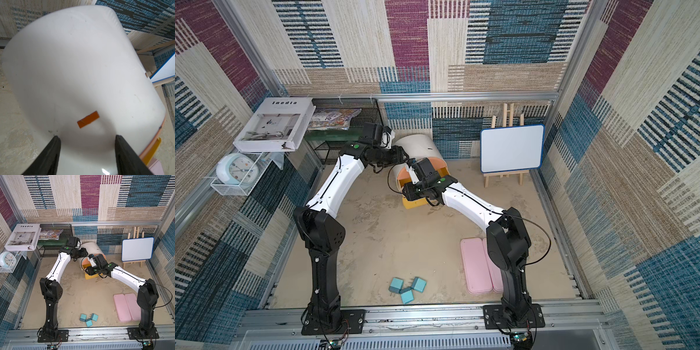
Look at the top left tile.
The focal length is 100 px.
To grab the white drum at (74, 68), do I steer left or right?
Left.
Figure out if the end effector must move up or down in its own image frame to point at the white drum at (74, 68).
Up.
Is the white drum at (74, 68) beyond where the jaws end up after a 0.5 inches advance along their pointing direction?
Yes.
